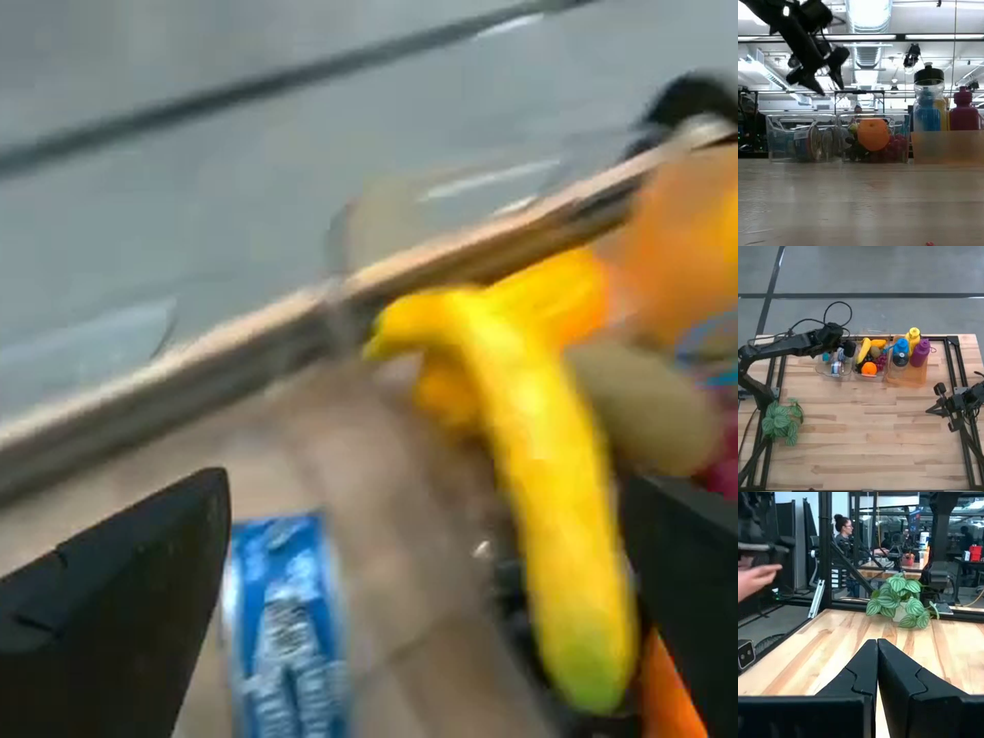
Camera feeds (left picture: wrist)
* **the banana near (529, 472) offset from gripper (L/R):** 4.1 centimetres right
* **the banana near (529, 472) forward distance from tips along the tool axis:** 9.3 centimetres
